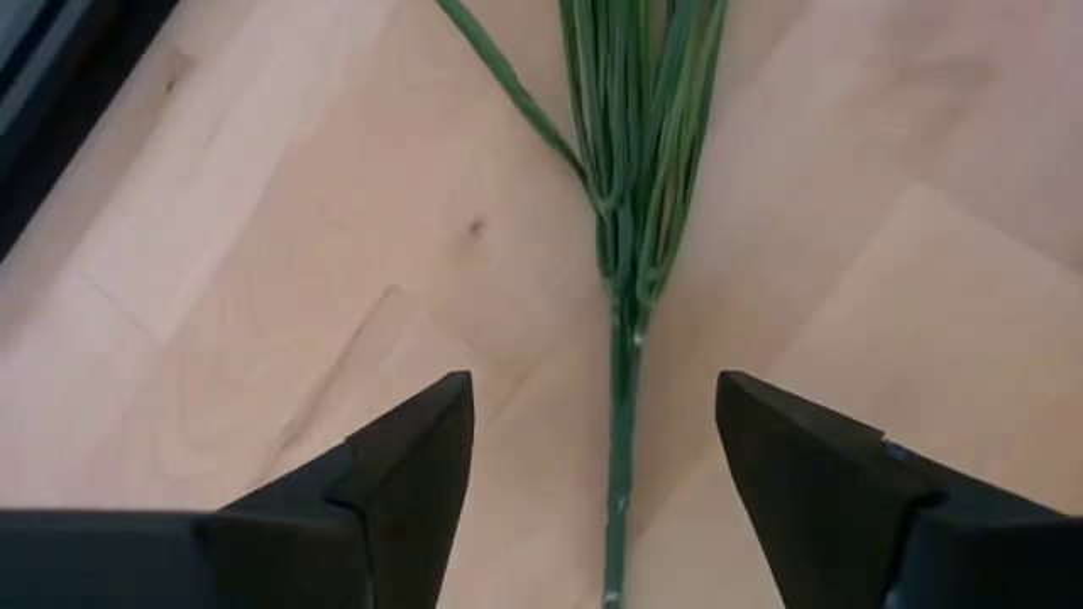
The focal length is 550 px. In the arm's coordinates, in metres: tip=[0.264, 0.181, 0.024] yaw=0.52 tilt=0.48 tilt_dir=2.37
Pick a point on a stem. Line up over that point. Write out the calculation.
Stem: pixel (626, 340)
Where the gripper would land: (603, 398)
Offset right in the picture ≈ 0.006 m
Offset up in the picture ≈ 0.015 m
Picture right, in the arm's axes = (cos(yaw), sin(yaw)) = (cos(0.52), sin(0.52)) = (0.868, 0.497)
Picture up, in the arm's axes = (-sin(yaw), cos(yaw)) = (-0.497, 0.868)
Move = offset right × picture right + offset up × picture up = 0.006 × (0.868, 0.497) + 0.015 × (-0.497, 0.868) = (-0.002, 0.016) m
New position = tip + move = (0.264, 0.181) + (-0.002, 0.016) = (0.262, 0.197) m
Length of the move = √((-0.002)² + 0.016²) = 0.016 m
Lined up to begin with (within 0.02 m)? 0.016 < 0.02, so yes
